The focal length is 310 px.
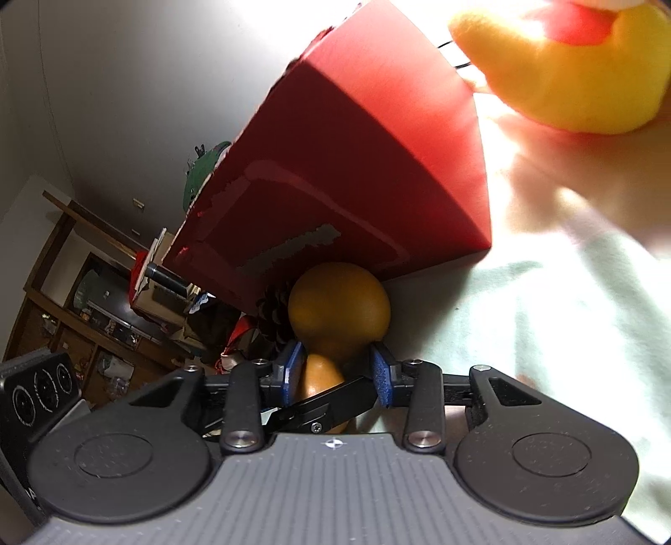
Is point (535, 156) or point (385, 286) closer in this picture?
point (535, 156)

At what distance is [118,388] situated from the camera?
2.069m

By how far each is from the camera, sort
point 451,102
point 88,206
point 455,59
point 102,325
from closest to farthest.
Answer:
point 451,102 → point 455,59 → point 88,206 → point 102,325

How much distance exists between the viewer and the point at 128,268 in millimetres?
3354

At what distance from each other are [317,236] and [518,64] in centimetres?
14.8

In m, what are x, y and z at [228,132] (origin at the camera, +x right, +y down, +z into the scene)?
(-0.356, -0.457, 0.914)

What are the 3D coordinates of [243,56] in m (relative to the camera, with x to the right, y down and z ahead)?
(-0.241, -0.555, 0.641)

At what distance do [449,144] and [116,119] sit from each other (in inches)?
54.76

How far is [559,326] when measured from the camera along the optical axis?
10.2 cm

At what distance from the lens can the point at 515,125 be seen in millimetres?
178

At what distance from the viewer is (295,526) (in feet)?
0.115

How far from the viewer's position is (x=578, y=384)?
84mm

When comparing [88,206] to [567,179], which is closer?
[567,179]

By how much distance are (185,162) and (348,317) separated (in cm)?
124.4

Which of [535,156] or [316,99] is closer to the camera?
[316,99]

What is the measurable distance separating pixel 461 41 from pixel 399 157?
2.84 inches

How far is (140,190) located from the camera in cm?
143.8

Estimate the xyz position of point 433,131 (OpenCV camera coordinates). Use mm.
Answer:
(49, -71, 141)

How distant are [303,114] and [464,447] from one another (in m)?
0.123

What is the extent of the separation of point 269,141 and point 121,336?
4.506 metres

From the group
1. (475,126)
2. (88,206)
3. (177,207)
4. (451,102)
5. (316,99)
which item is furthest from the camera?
(88,206)

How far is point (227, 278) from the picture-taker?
0.941 ft

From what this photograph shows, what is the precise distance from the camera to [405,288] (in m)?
0.194
